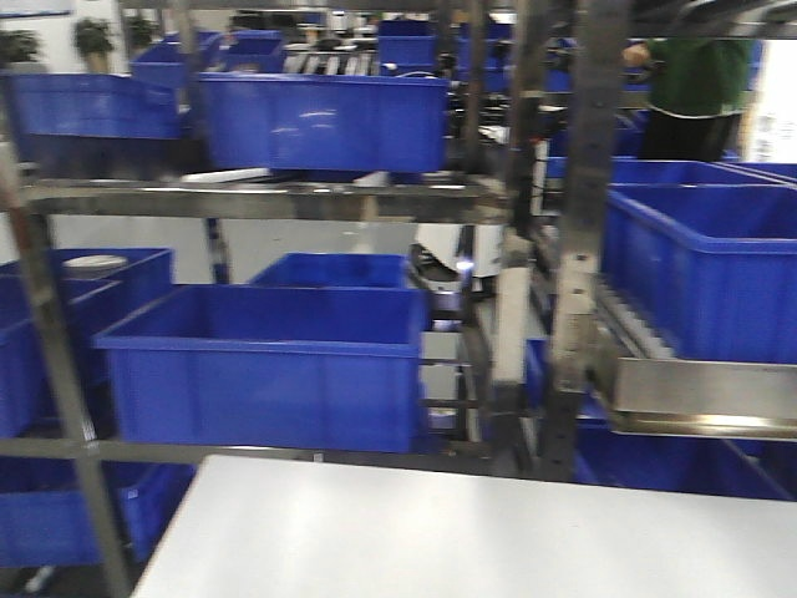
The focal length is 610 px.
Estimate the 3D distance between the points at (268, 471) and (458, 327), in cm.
83.6
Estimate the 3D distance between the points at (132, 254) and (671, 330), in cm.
135.2
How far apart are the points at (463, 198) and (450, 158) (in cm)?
73.1
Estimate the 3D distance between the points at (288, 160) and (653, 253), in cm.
67.5
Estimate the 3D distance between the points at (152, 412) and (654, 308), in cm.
74.3
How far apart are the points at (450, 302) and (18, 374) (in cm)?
101.0
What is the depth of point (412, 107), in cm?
113.8
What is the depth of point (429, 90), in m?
1.133
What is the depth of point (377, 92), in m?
1.133
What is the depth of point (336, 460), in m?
1.201
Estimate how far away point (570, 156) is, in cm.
76.7
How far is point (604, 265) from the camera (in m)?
1.028
